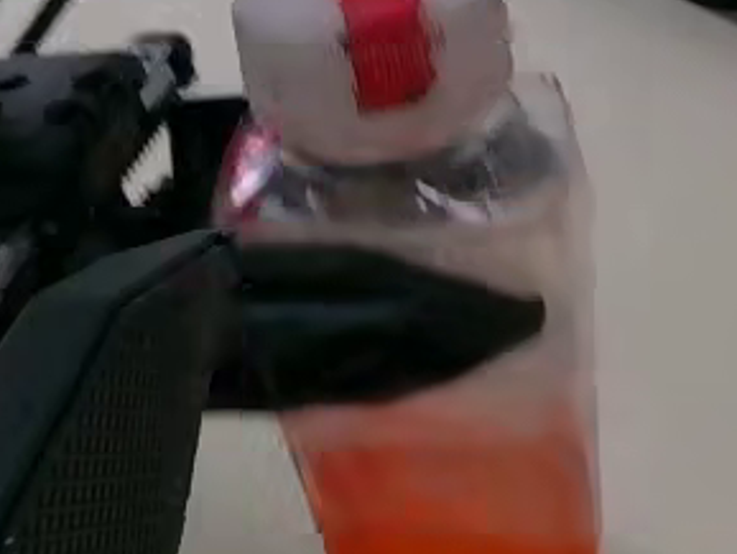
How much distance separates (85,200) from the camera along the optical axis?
0.187 metres

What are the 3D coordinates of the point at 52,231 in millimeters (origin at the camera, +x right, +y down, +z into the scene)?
(-55, -8, 183)

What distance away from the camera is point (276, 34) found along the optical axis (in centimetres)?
12.7

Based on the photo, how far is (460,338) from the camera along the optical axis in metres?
0.152

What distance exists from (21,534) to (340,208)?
88 millimetres

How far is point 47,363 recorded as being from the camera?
0.245 feet

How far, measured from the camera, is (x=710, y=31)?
557 millimetres

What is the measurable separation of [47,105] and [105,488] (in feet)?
0.439

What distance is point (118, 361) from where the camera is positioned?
78 millimetres

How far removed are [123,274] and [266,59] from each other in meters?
0.050

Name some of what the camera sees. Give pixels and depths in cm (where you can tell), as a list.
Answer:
- red-topped cap (373, 29): 12.2 cm
- orange drink (450, 534)

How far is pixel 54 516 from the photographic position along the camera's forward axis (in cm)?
6.8

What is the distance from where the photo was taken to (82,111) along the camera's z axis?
19.4 cm

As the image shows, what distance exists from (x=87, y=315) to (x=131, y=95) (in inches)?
5.45

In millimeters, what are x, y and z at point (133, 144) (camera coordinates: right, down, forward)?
(-48, -28, 212)
